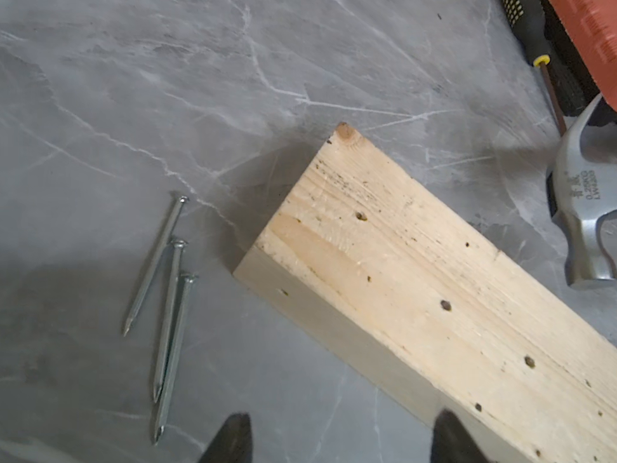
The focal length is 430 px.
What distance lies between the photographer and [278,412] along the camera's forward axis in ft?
0.610

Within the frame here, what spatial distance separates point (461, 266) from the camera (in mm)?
199

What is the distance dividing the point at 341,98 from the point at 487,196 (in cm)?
11.8

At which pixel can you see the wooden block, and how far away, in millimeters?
(445, 308), 188 millimeters

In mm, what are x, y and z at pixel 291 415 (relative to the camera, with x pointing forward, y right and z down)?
(187, -6, 72)

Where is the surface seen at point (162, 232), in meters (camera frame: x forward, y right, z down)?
(0.195, -0.064, -0.001)

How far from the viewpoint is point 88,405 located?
0.164 m

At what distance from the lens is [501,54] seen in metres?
0.356

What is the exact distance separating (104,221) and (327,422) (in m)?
0.125

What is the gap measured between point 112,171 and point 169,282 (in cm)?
5.4

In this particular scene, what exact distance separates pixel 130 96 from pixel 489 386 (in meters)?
0.206

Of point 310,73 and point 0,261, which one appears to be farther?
point 310,73

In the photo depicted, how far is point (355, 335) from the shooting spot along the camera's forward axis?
176 millimetres

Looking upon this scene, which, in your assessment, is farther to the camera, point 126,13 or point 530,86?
point 530,86

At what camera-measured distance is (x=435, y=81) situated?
0.308 m

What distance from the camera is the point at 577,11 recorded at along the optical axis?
1.137 ft

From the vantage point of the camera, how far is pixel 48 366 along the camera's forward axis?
0.164m

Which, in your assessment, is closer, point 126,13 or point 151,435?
point 151,435
